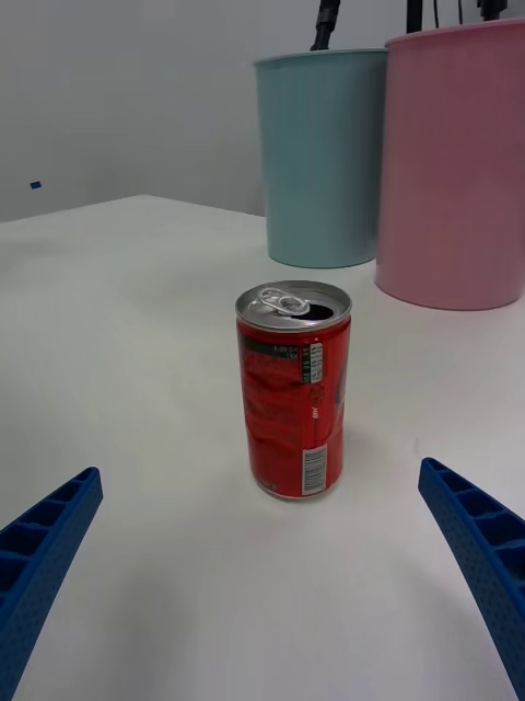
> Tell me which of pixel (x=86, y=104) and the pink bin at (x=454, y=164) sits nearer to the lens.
The pink bin at (x=454, y=164) is nearer.
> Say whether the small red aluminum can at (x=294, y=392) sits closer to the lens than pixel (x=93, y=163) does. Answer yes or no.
Yes
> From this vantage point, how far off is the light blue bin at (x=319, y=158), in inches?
18.2 in or so.
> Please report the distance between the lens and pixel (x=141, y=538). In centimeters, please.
About 21.1 cm from the camera.
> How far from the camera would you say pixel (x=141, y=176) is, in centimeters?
Its depth is about 156.3 cm.
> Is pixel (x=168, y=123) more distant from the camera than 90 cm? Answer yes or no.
Yes
